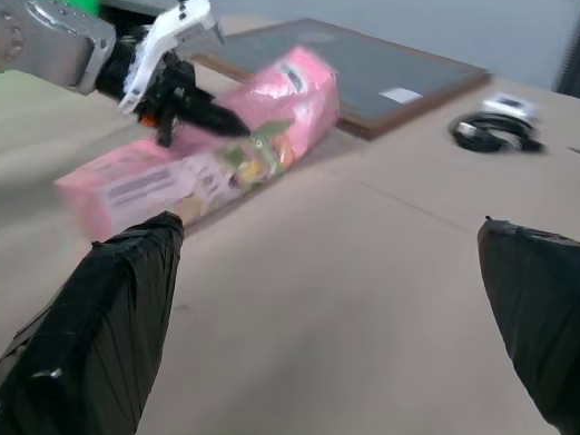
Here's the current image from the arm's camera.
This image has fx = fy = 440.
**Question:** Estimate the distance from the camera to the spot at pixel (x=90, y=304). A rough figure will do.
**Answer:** About 62 millimeters.

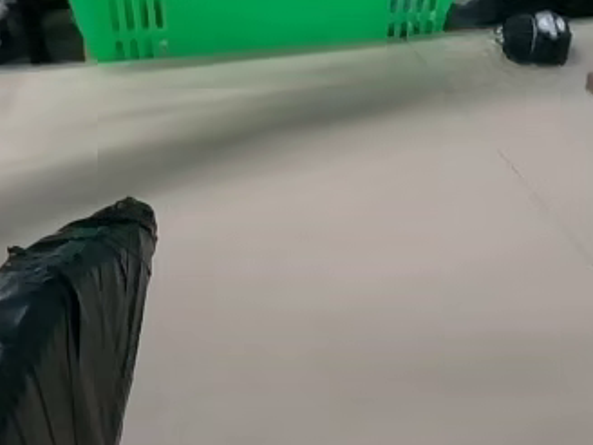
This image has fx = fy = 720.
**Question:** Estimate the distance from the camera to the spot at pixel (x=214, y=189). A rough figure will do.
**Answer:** About 442 millimeters.

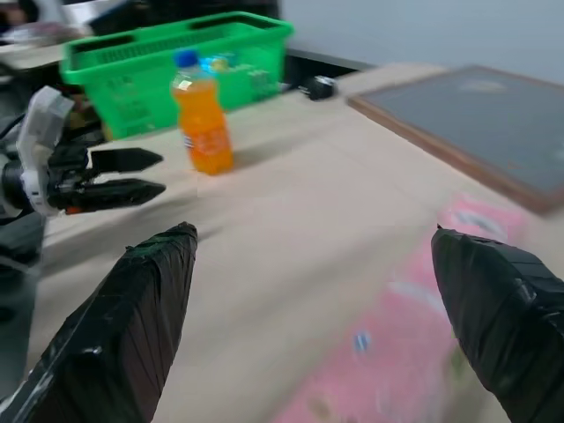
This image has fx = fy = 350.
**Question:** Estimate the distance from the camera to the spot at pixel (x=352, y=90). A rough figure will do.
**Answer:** About 658 millimeters.

